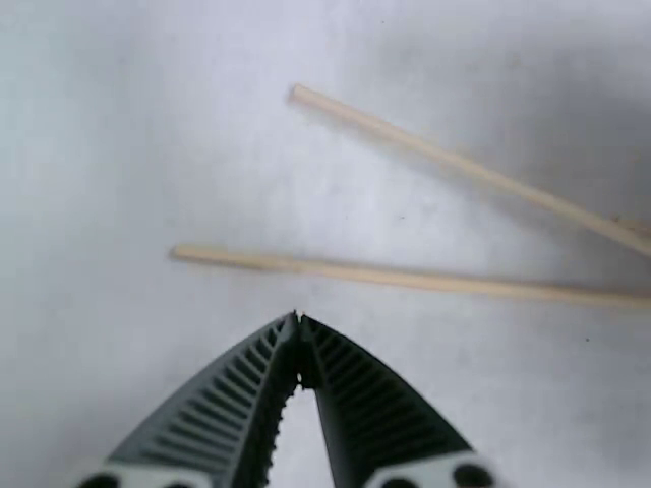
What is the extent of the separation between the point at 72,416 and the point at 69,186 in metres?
0.084

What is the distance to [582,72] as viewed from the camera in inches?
6.19

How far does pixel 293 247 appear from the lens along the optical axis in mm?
164

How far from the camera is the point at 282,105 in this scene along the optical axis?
0.166m

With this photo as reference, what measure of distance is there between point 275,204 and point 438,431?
98 mm

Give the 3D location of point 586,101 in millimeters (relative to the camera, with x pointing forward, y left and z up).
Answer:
(157, -92, 46)

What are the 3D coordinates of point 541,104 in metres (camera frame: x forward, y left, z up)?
(0.158, -0.077, 0.046)

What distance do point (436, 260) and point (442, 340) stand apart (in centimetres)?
2.7

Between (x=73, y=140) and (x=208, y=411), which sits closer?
(x=208, y=411)

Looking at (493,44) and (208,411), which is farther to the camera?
(493,44)

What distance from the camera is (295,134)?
0.165 meters

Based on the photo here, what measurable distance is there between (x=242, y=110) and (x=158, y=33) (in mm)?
43

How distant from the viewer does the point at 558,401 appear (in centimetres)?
15.6

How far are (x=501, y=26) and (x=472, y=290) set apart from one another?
0.299 feet

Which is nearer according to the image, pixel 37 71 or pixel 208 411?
pixel 208 411

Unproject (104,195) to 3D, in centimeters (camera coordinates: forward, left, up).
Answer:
(17.1, 7.7, 1.6)

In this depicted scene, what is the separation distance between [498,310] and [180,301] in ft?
0.366

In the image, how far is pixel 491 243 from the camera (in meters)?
0.159

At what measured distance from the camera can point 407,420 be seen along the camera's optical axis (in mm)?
94

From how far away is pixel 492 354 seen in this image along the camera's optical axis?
0.519ft

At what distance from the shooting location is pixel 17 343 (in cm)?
17.1
